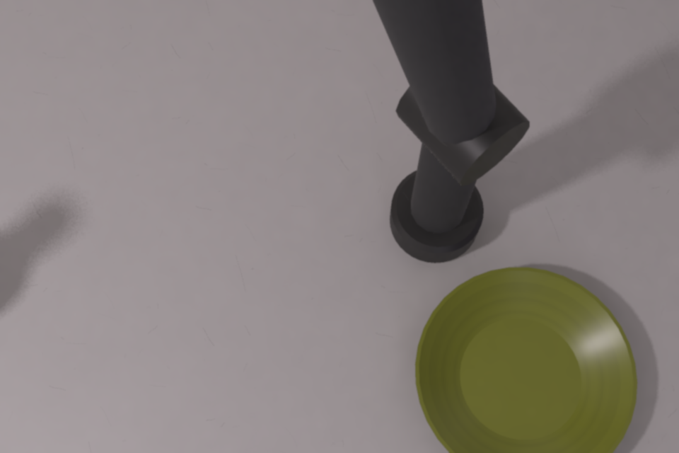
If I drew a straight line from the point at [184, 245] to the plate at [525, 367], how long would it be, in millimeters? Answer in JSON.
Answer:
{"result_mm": 289}
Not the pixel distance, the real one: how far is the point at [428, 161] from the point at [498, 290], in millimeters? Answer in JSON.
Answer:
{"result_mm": 161}
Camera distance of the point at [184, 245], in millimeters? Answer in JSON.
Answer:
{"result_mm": 721}
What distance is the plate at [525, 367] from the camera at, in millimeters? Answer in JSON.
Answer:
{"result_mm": 682}
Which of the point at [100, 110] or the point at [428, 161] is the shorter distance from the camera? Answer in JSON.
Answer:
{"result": "point at [428, 161]"}
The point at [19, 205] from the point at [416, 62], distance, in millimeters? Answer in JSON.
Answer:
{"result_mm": 465}
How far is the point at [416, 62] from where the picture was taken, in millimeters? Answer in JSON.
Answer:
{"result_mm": 383}
